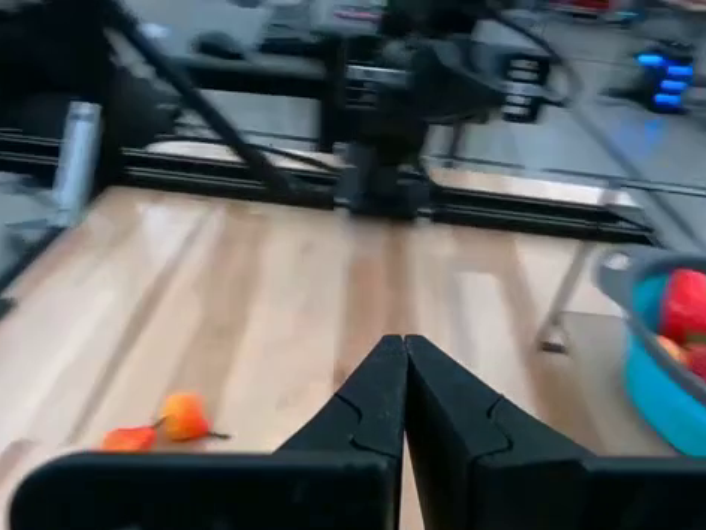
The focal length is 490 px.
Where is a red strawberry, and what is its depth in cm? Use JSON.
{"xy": [694, 312], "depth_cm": 36.9}
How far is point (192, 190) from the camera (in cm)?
64.6
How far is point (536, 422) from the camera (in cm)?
6.7
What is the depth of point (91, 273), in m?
0.496
